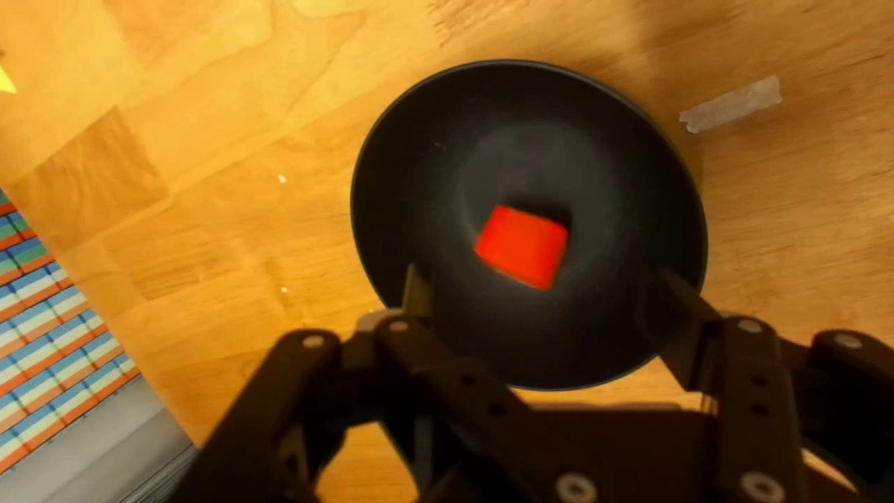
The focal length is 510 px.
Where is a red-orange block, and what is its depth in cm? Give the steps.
Location: (524, 246)
Edge pixels: (482, 230), (561, 261)
Size in the image = sqrt((561 - 482)^2 + (261 - 230)^2) = 85 px
True size ≈ 4.3 cm
Depth = focal length * true size / size in the image = 510 * 4.3 / 85 = 25.8 cm
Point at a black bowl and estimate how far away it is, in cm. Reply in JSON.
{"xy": [594, 161], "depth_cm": 27.3}
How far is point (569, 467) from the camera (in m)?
0.072
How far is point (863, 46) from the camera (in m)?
0.211
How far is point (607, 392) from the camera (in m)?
0.347
